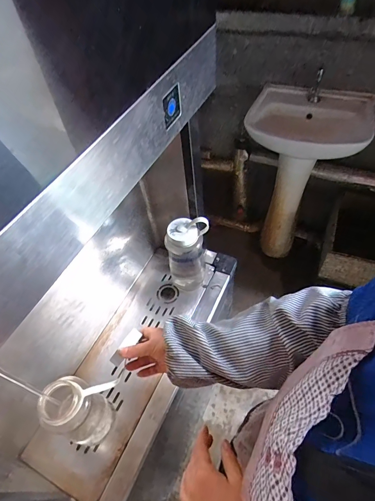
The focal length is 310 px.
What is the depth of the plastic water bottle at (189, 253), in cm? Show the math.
Endpoints: (188, 217), (181, 289)
True size ≈ 16.6 cm
Size in the image = √((188 - 181)² + (289 - 217)²) = 72 px
Distance from the camera = focal length · true size / size in the image = 310 · 16.6 / 72 = 71.5 cm
